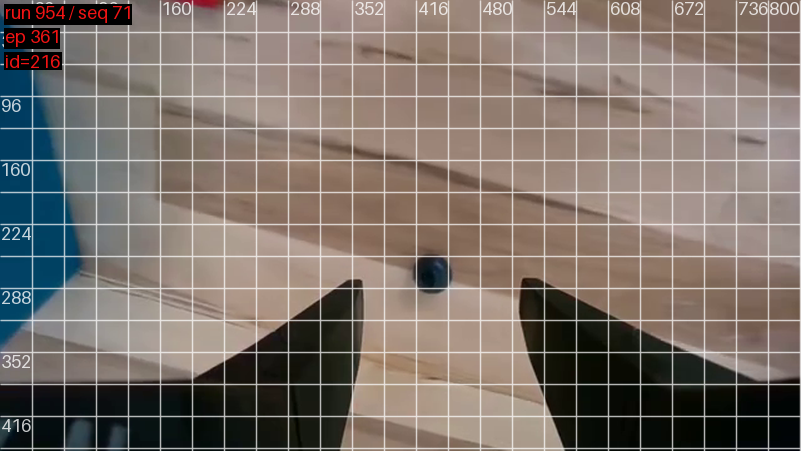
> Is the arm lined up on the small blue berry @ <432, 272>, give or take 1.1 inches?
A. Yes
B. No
A
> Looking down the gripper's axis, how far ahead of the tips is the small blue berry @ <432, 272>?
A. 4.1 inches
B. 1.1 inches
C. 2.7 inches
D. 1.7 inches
D
